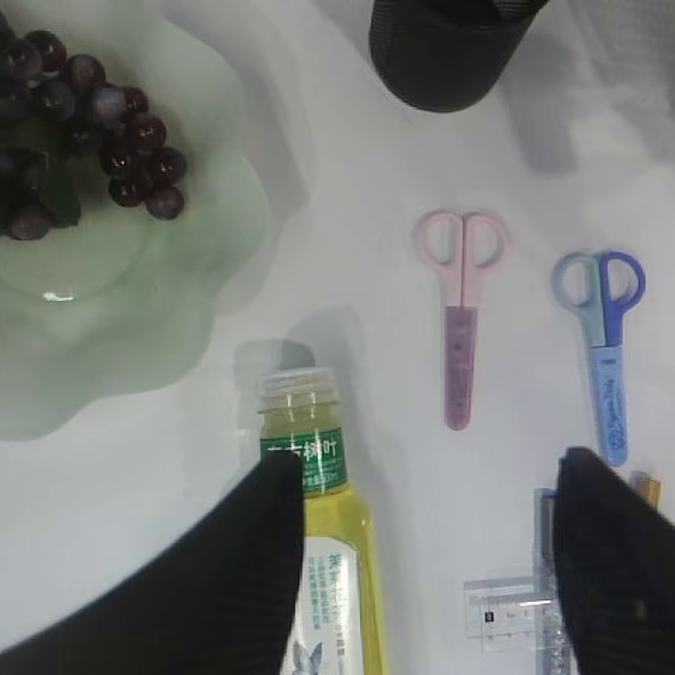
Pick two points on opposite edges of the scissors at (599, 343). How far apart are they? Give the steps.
Real span ≈ 10.4 cm
Opposite edges: (599, 253), (599, 433)
Apparent span = 433 - 253 = 180 px
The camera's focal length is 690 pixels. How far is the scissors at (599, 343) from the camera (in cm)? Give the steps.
Depth = focal length · real span / apparent span = 690 · 10.4 / 180 = 39.9 cm
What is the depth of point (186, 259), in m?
0.360
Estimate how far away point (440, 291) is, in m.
0.391
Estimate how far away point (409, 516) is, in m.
0.379
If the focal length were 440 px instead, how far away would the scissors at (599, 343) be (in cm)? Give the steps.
Depth = focal length · real span / apparent span = 440 · 10.4 / 180 = 25.4 cm
